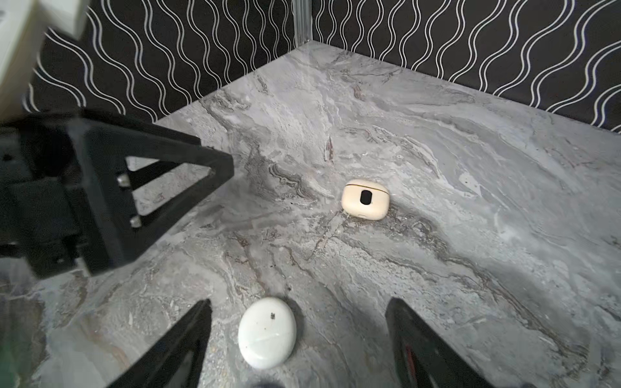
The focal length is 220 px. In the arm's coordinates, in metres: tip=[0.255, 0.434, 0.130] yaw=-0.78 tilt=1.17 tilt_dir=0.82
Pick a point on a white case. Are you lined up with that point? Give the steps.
White case: pixel (267, 332)
Where the gripper would land if lowered straight down: (306, 348)
Offset right in the image ≈ -0.031 m
Offset up in the image ≈ 0.009 m
Image right, in the arm's axes = (cos(yaw), sin(yaw)) = (cos(-0.78), sin(-0.78)) = (0.711, -0.703)
Image up, in the arm's axes = (-sin(yaw), cos(yaw)) = (0.703, 0.711)
Move = offset right · image right + offset up · image up = -0.031 · (0.711, -0.703) + 0.009 · (0.703, 0.711) = (-0.016, 0.028) m
Goal = tip + move = (0.255, 0.434) + (-0.016, 0.028) = (0.239, 0.462) m
Length of the move = √((-0.016)² + 0.028²) = 0.032 m
Lined up (within 0.02 m)? 0.032 ≥ 0.02, so no
